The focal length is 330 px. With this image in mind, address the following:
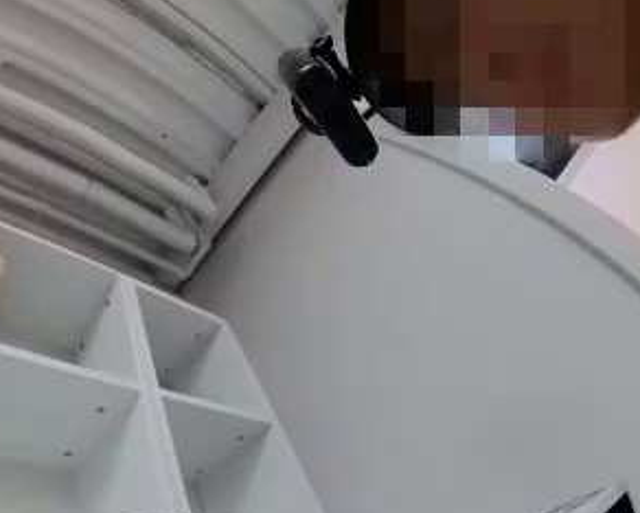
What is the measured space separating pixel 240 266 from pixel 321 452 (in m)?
0.858

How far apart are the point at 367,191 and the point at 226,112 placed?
84.7cm

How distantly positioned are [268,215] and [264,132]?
1.396 ft

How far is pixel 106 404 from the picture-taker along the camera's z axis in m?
0.349

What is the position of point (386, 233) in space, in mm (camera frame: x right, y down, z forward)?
(206, -72, 1117)

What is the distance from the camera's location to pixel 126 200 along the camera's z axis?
112.3 centimetres

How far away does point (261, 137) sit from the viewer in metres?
1.598

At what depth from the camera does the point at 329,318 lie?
1.062 metres

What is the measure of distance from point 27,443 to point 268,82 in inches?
70.10

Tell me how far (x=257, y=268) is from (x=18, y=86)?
1.286 meters

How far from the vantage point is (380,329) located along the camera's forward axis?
0.958 meters

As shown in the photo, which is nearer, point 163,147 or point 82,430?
point 82,430

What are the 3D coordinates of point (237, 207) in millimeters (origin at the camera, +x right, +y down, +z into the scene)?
(-393, -256, 1671)

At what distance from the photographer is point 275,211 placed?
1482mm

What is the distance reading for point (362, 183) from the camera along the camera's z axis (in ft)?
4.212

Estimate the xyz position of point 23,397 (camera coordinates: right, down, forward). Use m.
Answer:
(-0.354, 0.162, 0.266)

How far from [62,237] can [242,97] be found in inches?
43.36

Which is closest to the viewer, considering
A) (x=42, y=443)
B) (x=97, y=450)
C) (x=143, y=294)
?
(x=42, y=443)

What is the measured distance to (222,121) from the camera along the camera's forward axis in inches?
63.78

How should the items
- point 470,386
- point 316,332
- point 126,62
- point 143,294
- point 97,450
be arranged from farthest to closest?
point 126,62
point 316,332
point 470,386
point 143,294
point 97,450

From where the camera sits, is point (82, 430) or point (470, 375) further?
point (470, 375)

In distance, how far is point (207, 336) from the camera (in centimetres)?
78.8

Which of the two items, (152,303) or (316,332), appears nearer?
(152,303)
